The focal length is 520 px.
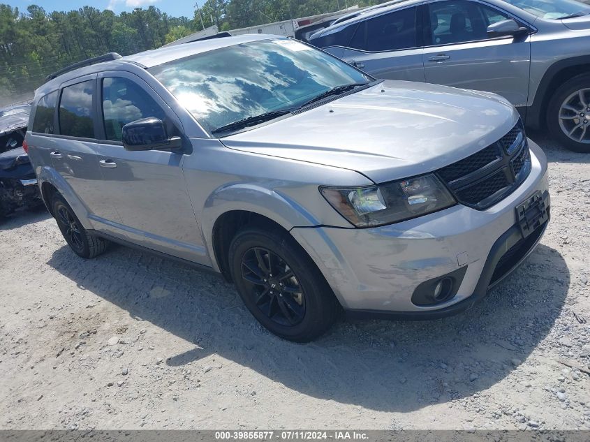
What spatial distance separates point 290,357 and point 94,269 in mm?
2956

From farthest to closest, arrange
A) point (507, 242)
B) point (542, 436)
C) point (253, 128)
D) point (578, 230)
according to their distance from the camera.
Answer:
point (578, 230)
point (253, 128)
point (507, 242)
point (542, 436)

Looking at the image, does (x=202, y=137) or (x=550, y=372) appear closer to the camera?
(x=550, y=372)

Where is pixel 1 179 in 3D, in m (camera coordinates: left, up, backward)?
(4.44, 0.62, -7.92)

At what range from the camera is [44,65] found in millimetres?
57188

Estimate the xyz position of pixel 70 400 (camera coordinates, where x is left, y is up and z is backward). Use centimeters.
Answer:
(145, -116, -338)

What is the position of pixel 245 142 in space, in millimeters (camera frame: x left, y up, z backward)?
(301, 475, -3186)

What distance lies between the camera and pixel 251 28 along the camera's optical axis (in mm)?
38656

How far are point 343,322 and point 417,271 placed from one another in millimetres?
974

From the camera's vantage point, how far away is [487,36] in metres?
5.95

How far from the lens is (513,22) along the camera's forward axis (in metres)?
5.45

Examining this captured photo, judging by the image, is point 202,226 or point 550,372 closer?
point 550,372

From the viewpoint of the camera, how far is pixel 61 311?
463 centimetres

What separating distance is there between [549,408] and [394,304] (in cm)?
86

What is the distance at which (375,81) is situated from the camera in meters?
4.30

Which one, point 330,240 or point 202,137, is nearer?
point 330,240

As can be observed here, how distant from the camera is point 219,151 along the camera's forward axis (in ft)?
10.6

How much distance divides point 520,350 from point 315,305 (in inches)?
45.6

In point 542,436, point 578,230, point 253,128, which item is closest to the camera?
point 542,436

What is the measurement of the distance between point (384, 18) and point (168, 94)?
4.18 m

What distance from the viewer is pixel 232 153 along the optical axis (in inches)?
125

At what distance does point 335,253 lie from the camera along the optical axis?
2.76 metres

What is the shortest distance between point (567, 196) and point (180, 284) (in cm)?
348
